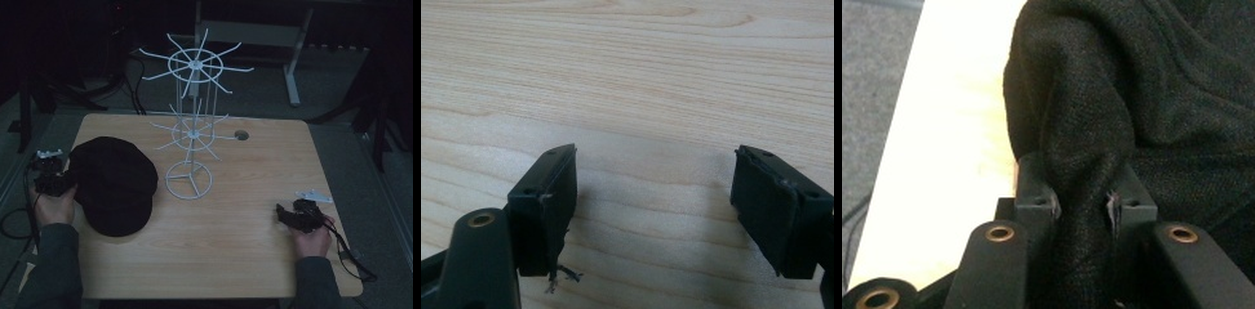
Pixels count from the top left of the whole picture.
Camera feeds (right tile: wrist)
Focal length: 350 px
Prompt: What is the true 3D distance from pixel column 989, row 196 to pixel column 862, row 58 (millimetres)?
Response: 996 mm.

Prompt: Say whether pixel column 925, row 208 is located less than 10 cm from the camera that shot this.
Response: No.

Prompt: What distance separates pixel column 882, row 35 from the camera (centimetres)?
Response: 105.4 cm.

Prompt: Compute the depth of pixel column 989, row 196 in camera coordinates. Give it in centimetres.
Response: 19.5 cm.

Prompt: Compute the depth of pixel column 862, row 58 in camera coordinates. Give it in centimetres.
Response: 99.6 cm.

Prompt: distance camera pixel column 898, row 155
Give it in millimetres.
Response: 199 mm.

